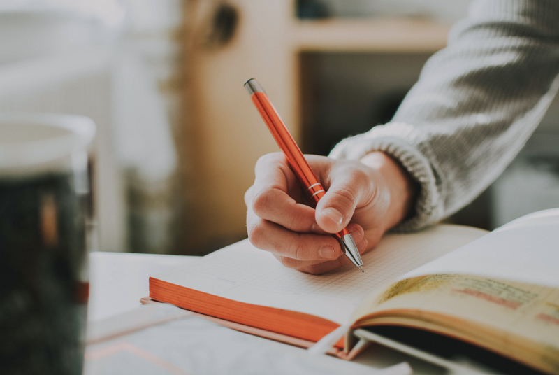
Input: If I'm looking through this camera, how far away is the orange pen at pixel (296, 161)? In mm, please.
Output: 414 mm or so.
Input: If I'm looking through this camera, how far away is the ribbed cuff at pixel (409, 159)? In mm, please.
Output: 477 mm or so.
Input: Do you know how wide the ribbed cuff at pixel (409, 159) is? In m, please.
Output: Best guess: 0.075 m.
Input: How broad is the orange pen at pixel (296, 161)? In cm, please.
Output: Maybe 1.0 cm.
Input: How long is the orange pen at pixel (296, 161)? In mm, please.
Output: My estimate is 130 mm.
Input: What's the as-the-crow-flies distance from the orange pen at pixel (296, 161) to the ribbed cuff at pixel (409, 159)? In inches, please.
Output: Close to 3.9 in.
